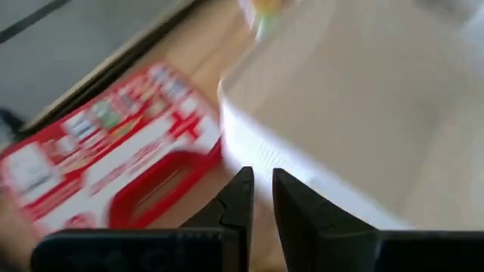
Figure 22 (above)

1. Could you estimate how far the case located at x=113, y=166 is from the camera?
~29.1 cm
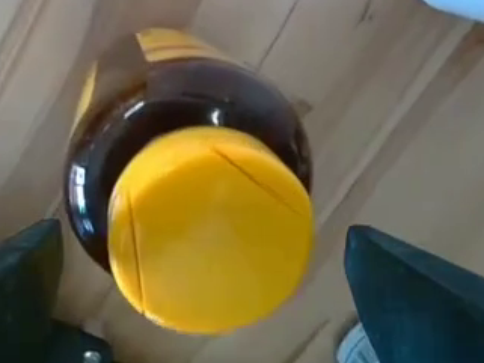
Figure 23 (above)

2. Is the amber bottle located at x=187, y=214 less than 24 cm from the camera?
yes
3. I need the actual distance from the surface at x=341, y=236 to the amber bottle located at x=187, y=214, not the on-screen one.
~19.5 cm
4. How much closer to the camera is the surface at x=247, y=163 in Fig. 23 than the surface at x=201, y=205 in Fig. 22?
26.4 cm
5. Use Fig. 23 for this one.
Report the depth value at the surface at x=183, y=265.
~10.3 cm
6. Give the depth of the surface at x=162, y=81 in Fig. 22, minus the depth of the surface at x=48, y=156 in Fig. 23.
12.6 cm
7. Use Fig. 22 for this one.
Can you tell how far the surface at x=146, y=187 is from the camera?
~30.1 cm
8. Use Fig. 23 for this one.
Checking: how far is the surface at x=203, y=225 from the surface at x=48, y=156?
~15.0 cm
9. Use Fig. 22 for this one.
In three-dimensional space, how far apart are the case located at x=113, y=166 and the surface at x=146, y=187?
~4.6 cm
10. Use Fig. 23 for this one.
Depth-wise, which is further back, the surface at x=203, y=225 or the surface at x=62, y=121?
the surface at x=62, y=121
